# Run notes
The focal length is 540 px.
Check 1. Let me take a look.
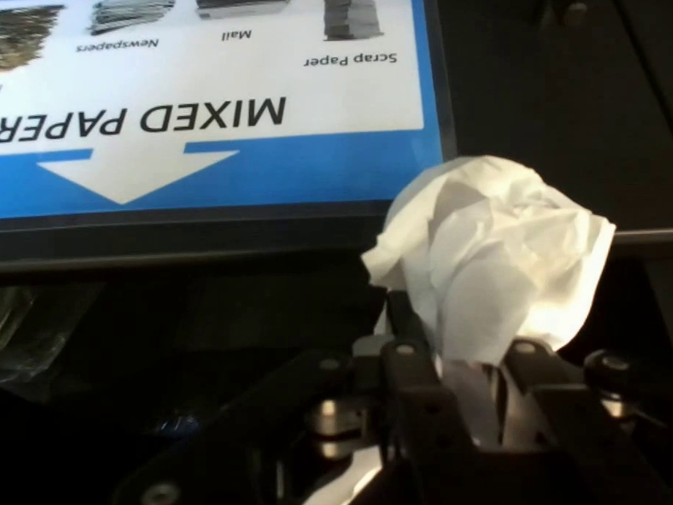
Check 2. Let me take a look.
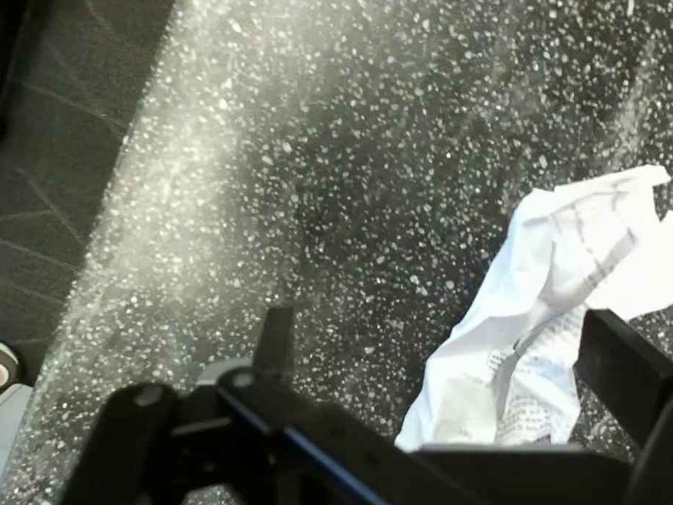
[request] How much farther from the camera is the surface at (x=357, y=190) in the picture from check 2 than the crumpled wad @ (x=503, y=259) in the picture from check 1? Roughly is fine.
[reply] 4 inches
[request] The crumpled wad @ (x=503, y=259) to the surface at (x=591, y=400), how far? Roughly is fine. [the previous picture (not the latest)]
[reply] 2 inches
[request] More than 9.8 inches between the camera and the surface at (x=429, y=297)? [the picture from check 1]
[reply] no
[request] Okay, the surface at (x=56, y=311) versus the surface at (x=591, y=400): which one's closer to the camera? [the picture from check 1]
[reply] the surface at (x=591, y=400)
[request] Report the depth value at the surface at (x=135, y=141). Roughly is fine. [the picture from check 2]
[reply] 9 inches
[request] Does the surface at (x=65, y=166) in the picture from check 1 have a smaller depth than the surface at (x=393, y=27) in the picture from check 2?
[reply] no
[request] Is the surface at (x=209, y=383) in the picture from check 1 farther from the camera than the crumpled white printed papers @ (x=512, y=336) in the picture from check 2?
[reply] yes
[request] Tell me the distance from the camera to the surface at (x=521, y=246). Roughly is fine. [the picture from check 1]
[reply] 6 inches
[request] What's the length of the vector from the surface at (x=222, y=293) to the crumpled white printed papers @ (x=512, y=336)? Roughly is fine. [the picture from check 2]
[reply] 5 inches
